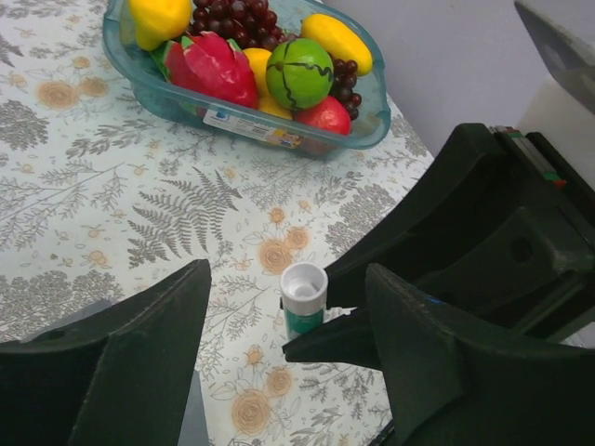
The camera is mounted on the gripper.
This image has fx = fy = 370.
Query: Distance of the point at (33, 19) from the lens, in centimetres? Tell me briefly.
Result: From where the picture was taken, the point at (33, 19) is about 44.0 cm away.
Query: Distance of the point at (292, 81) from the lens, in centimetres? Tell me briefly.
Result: From where the picture was taken, the point at (292, 81) is about 41.1 cm away.
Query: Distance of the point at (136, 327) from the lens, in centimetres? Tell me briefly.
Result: From where the picture was taken, the point at (136, 327) is about 8.0 cm away.
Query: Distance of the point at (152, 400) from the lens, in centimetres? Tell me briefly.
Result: From where the picture was taken, the point at (152, 400) is about 8.8 cm away.
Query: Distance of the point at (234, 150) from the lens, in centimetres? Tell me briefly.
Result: From where the picture was taken, the point at (234, 150) is about 48.3 cm away.
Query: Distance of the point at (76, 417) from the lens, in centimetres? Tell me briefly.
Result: From where the picture was taken, the point at (76, 417) is about 6.1 cm away.
